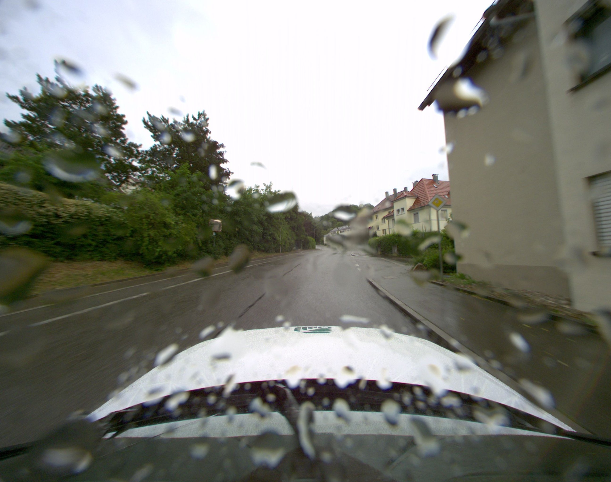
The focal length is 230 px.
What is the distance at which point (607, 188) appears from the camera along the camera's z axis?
3596 millimetres

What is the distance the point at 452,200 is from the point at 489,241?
1.74 meters

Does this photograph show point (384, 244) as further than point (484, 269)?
Yes

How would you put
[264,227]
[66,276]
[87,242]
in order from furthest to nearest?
[264,227] → [87,242] → [66,276]

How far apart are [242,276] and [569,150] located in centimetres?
1032

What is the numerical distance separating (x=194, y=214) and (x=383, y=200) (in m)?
56.5

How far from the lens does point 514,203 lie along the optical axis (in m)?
5.54

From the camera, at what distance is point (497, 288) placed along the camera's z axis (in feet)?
19.1

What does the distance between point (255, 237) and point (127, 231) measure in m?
13.7

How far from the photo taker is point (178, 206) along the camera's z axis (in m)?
14.9

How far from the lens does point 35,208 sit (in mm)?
7584

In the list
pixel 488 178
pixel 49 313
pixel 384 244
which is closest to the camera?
pixel 49 313

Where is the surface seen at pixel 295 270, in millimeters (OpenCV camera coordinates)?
(-804, 1639, 12452)

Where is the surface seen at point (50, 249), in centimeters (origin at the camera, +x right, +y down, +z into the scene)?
(-961, 37, 848)

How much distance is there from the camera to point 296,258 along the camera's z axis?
2133cm

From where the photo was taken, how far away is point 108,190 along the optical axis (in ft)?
38.3

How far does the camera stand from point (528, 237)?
5.23 meters

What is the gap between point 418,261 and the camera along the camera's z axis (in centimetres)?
1094

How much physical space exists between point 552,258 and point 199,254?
1677 cm

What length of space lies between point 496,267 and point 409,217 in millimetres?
28071

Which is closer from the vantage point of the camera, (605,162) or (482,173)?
(605,162)

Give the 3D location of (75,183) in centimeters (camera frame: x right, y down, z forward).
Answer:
(-1074, -252, 1047)

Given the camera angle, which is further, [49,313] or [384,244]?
[384,244]
